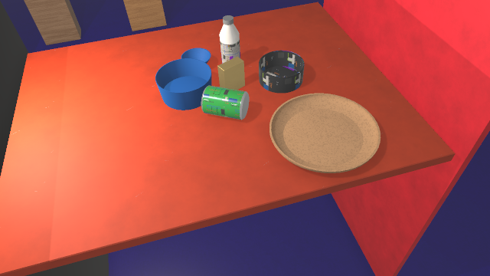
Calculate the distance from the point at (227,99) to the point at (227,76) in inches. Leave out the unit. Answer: 4.0
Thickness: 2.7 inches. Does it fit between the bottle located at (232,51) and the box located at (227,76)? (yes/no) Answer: no
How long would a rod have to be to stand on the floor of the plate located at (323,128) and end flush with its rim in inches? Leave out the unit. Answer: 0.9
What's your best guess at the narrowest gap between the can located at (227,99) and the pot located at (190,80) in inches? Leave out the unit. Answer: 0.3
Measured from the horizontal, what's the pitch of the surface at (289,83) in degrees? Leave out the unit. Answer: 90
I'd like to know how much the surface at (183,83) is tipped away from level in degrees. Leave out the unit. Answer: 0
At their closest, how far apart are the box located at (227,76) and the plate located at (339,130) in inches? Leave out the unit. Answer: 6.0
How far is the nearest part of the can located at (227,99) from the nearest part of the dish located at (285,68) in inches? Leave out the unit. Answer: 3.5
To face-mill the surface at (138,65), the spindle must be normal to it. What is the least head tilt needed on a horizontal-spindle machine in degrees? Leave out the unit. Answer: 90
